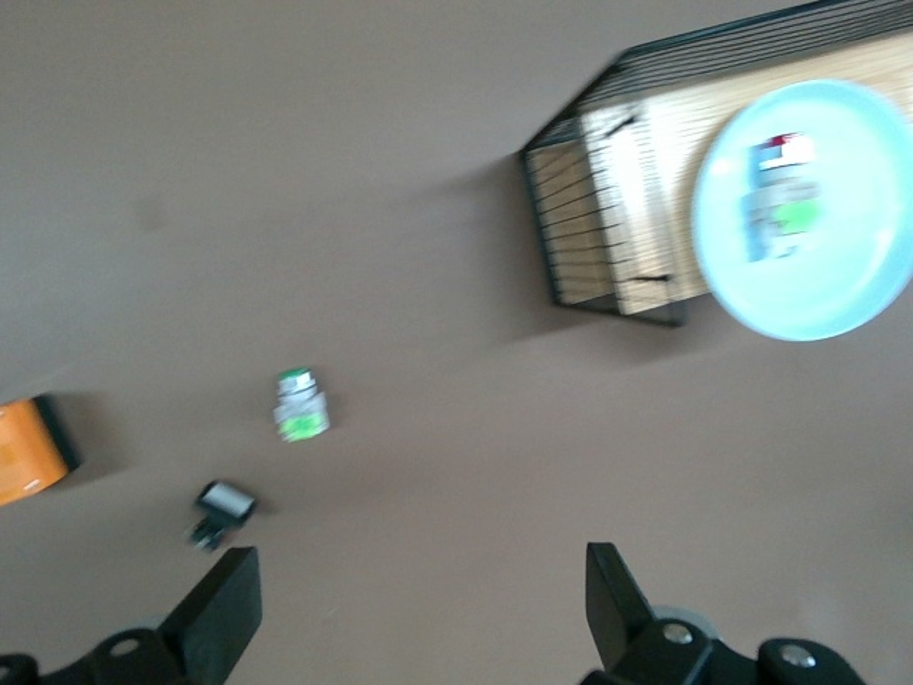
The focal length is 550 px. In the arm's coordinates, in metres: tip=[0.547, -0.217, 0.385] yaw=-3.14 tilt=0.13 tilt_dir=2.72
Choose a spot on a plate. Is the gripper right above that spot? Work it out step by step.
Plate: at (842, 286)
Spot straight below the gripper: (402, 355)
Offset right in the image ≈ 0.338 m
Offset up in the image ≈ 0.068 m
Image right, in the arm's axes = (cos(yaw), sin(yaw)) = (cos(-3.14), sin(-3.14)) = (-1.000, -0.002)
Image up, in the arm's axes = (-sin(yaw), cos(yaw)) = (0.002, -1.000)
Move = offset right · image right + offset up · image up = 0.338 · (-1.000, -0.002) + 0.068 · (0.002, -1.000) = (-0.338, -0.069) m
Target = tip + move = (0.547, -0.217) + (-0.338, -0.069) = (0.209, -0.286) m
Length of the move = √((-0.338)² + (-0.069)²) = 0.345 m
Lined up (within 0.02 m)? 0.345 ≥ 0.02, so no
